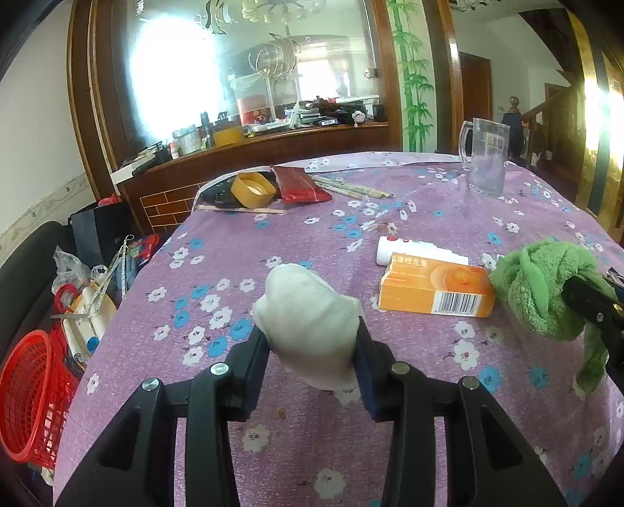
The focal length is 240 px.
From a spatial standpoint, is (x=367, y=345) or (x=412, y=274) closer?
(x=367, y=345)

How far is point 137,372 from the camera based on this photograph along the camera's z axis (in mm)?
162

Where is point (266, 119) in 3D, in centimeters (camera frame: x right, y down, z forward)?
(-16.6, -54.2, 79.8)

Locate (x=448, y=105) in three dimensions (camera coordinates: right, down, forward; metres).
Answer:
(0.513, -0.576, 0.638)

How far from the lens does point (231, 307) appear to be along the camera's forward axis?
0.730 feet

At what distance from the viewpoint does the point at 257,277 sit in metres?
0.256

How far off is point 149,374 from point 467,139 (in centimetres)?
65.5

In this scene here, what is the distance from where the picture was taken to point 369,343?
90mm

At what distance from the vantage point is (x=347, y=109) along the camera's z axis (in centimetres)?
68.5

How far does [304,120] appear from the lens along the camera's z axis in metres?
0.710

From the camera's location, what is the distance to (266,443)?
0.118 meters

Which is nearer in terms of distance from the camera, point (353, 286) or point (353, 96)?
point (353, 286)

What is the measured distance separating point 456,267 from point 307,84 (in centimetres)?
87.8

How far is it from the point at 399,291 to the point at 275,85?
0.913 meters

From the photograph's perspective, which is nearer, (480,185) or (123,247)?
(480,185)

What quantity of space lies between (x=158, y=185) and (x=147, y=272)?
2.450ft

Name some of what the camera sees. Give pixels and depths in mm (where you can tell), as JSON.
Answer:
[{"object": "purple flowered table", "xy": [273, 449], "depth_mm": 115}, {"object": "red basket", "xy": [27, 394]}, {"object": "pale crumpled wad", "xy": [308, 312], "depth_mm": 92}]

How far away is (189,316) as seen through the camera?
0.714 ft
